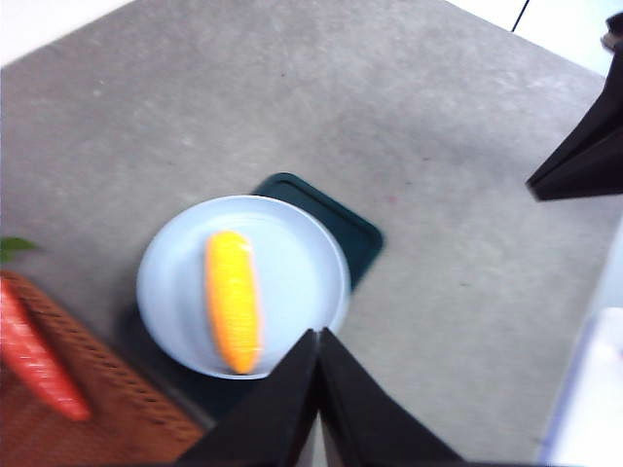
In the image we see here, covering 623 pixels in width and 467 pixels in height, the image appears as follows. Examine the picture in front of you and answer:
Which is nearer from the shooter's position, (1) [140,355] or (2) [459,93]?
(1) [140,355]

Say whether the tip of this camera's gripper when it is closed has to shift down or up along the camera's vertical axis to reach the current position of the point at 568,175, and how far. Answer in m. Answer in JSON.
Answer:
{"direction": "up", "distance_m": 0.058}

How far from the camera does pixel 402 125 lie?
2.084ft

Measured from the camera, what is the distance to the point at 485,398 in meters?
0.432

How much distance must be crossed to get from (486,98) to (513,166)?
14.0 cm

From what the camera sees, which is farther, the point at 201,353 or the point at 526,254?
the point at 526,254

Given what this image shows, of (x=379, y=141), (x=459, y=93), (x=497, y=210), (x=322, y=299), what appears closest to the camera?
(x=322, y=299)

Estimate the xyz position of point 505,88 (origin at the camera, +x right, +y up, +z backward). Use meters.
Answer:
(0.298, 0.233, -0.708)

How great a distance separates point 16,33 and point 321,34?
0.445m

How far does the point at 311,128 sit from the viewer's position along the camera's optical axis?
611mm

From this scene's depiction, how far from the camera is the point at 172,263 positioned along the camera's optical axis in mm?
468

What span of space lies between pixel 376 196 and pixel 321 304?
171 millimetres

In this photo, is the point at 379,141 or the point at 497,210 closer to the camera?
the point at 497,210

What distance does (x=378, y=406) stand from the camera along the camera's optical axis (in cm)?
8.1

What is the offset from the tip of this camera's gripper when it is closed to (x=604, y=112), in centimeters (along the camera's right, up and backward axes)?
(12.8, 8.5, -7.8)

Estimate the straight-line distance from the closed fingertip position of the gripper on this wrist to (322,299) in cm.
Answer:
34.0

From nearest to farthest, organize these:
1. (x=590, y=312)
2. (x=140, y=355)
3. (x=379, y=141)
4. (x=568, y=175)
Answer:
(x=568, y=175) < (x=140, y=355) < (x=590, y=312) < (x=379, y=141)

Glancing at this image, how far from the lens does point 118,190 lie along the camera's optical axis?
1.709ft

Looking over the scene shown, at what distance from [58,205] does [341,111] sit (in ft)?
1.249

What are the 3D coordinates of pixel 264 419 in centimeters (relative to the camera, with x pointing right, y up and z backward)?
(-0.9, -3.2, -7.7)

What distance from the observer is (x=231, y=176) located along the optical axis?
55.1cm

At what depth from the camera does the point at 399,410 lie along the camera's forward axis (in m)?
0.080

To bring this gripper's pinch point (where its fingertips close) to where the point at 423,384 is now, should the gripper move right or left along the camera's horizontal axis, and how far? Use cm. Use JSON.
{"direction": "right", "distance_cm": 10.1}

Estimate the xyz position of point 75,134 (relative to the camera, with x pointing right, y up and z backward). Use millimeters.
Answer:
(-306, 125, -559)

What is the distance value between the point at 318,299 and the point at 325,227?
0.097 m

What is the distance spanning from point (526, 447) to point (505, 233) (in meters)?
0.243

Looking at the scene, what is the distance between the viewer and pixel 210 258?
450 mm
